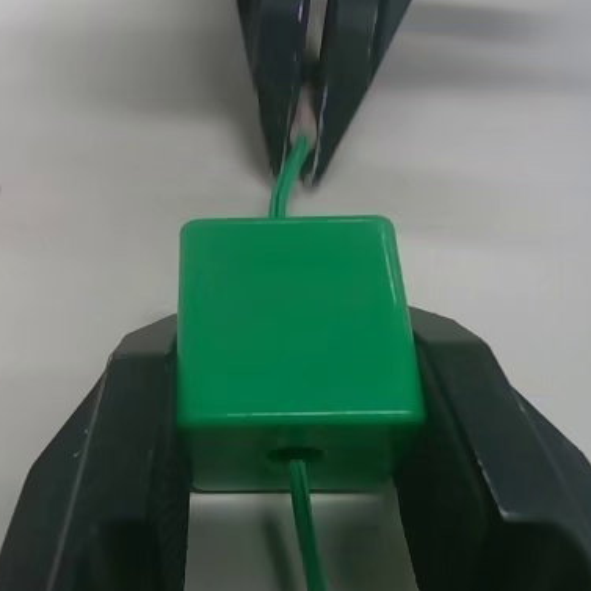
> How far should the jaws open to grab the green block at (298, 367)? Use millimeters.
about 28 mm
